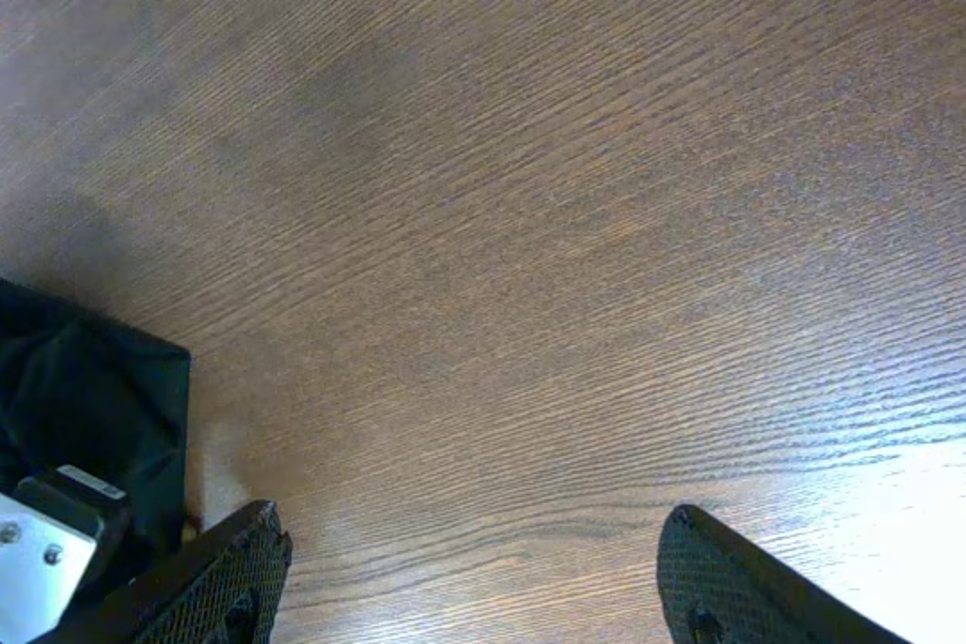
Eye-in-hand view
### Which way must you shift to be aligned with the black garment at pixel 43,387: left or right?
left

### Along the approach direction, how far is the black garment at pixel 43,387 past the fingertips?
21.4 cm

